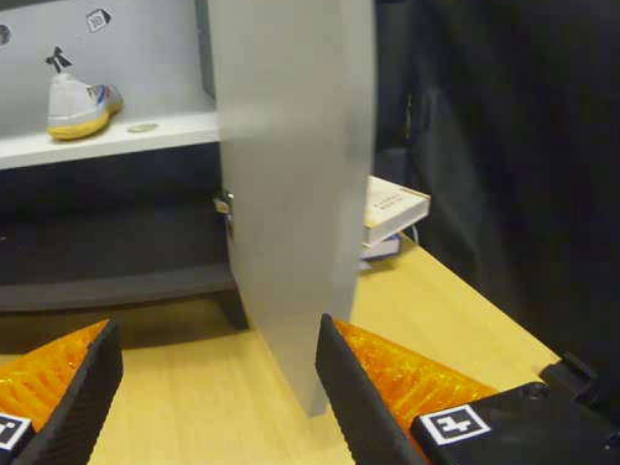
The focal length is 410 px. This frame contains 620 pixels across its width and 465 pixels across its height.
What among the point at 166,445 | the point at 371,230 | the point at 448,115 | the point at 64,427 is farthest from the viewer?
the point at 448,115

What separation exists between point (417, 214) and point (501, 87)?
422 millimetres

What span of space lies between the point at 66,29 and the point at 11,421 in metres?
0.641

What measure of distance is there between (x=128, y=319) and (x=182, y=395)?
0.165 meters

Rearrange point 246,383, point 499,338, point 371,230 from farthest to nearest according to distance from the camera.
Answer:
1. point 371,230
2. point 499,338
3. point 246,383

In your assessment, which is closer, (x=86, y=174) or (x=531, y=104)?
(x=86, y=174)

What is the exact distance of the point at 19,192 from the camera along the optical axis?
509 mm

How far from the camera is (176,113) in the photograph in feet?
1.449

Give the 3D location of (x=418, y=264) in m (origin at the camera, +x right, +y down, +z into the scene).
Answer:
(0.196, 0.069, 0.692)

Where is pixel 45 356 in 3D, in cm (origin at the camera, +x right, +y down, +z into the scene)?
(-8.0, 5.1, 10.1)

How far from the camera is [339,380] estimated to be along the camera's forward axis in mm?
125

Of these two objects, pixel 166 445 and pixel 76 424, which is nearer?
pixel 76 424

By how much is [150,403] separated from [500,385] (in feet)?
1.410

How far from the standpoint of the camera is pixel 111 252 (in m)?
0.459

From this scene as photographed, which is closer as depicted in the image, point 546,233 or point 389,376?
point 389,376

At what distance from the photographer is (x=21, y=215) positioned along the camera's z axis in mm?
507

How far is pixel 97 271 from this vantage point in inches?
16.61

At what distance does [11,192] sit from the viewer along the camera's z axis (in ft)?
1.652

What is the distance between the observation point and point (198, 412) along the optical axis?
15.45 inches

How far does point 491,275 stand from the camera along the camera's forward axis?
3.166 feet

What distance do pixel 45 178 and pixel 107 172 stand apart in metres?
0.106

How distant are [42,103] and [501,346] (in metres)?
0.829

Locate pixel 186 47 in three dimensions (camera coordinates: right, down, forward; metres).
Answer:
(-0.192, -0.339, 0.550)
